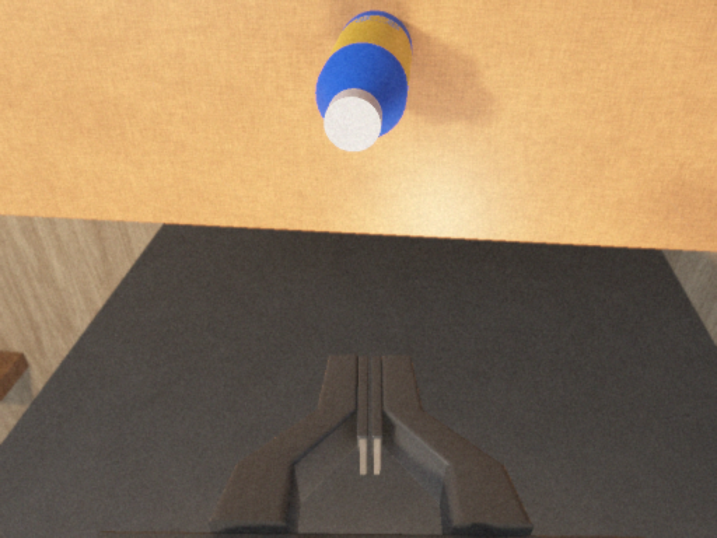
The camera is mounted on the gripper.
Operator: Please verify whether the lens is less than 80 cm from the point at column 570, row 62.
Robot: Yes.
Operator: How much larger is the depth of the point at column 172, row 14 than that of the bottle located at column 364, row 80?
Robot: About 10.7 cm.
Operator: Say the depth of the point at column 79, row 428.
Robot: About 77.5 cm.
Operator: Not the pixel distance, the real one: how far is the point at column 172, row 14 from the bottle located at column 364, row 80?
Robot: About 19.3 cm.
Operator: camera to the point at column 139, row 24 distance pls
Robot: About 42.3 cm.
